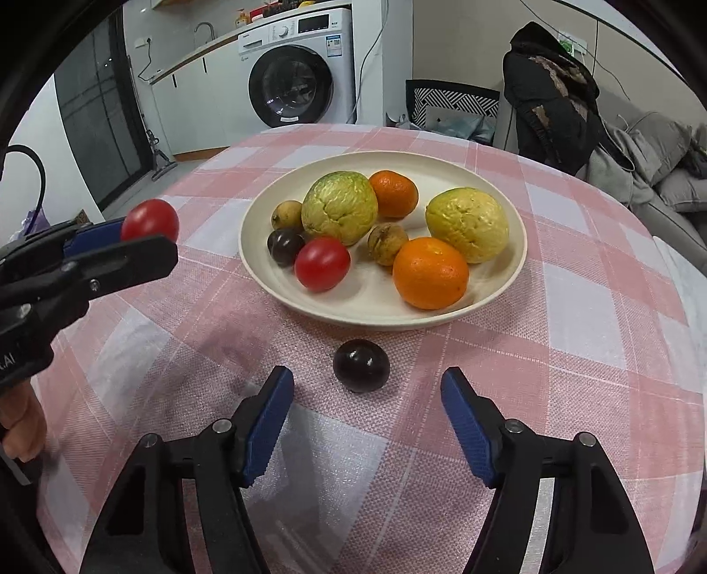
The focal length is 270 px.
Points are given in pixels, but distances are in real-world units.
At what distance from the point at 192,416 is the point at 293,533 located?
0.079 metres

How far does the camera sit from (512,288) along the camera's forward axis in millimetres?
157

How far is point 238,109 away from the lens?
1.143 m

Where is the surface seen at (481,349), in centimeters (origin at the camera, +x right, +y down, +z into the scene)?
(6.1, 2.3, 13.4)

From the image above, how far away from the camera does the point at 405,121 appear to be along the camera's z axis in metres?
1.005

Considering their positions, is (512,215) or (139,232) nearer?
(139,232)

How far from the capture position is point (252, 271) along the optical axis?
0.134 m

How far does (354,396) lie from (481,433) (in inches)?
2.58

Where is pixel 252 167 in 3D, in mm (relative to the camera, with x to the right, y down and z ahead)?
(-145, -177, 292)

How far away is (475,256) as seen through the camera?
0.146 m

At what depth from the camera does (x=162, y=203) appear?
0.088m

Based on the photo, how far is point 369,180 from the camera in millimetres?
177

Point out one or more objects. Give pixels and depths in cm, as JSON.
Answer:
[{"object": "dark plum", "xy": [285, 247], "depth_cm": 15.6}]

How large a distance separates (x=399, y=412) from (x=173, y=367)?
0.133 metres

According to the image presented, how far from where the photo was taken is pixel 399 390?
4.84 inches

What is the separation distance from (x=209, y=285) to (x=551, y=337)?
228 mm

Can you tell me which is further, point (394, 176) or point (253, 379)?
point (394, 176)

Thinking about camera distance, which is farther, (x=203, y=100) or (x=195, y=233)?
(x=203, y=100)
